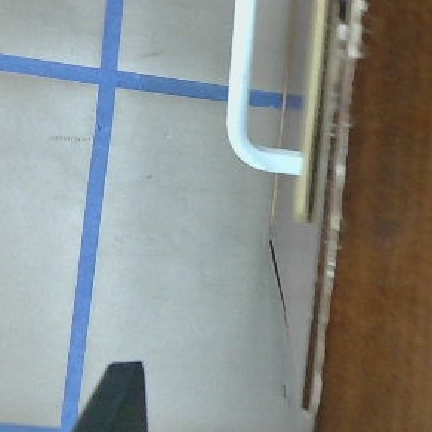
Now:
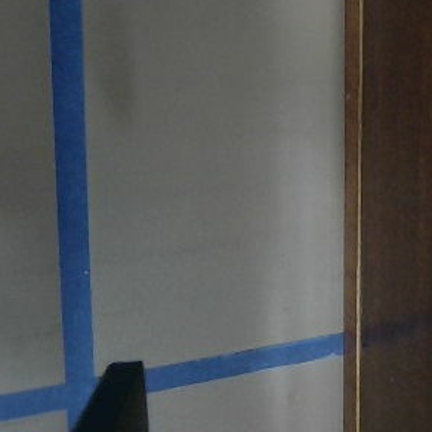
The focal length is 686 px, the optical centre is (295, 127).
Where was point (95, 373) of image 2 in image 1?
[117, 67]
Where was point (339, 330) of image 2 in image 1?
[278, 90]
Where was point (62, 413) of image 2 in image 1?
[96, 86]
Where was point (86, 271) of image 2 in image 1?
[121, 1]
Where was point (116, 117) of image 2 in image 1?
out of view
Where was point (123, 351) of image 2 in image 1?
[136, 58]
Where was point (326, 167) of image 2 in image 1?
out of view
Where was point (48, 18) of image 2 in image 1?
out of view
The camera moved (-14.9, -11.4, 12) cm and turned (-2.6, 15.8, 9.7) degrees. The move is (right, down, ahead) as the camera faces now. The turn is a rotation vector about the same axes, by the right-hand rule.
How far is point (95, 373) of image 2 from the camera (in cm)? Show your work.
Same point in image 1: (117, 67)
Lens distortion: small
Corrected for the turn = (117, 67) rotated by (2.6, -15.8, -9.7) degrees = (-119, 78)
Disparity in y = 78 - 373 = -295 px
Pixels from centre = 78 - 127 = -49 px
Depth = (focal length · move down - pixels from centre · move ahead) / disparity = (686 · (-11.4) - (-49) · 12) / (-295) = (-7820.4 - (-588)) / (-295) = -7232.4 / (-295) = 24.5 cm
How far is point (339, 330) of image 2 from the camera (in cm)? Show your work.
Same point in image 1: (278, 90)
Lens distortion: small
Corrected for the turn = (278, 90) rotated by (2.6, -15.8, -9.7) degrees = (74, 76)
Disparity in x = 74 - 339 = -265 px
Pixels from centre = 74 - 295 = -221 px
Depth = (focal length · move right - pixels from centre · move ahead) / disparity = (686 · (-14.9) - (-221) · 12) / (-265) = (-10221.4 - (-2652)) / (-265) = -7569.4 / (-265) = 28.6 cm
